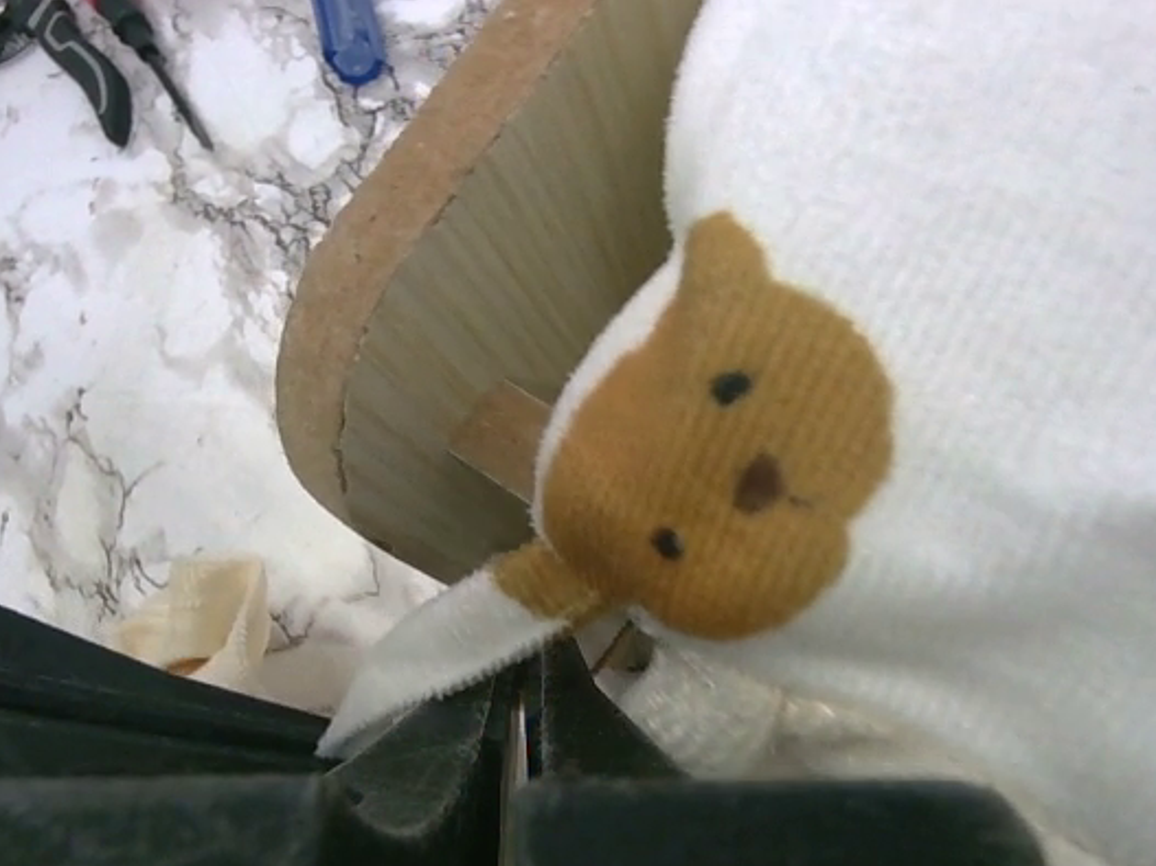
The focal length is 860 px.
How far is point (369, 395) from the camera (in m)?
0.097
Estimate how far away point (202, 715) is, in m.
0.107
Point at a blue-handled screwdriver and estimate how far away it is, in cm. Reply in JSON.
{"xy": [349, 29], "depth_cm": 31.0}
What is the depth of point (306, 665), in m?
0.254
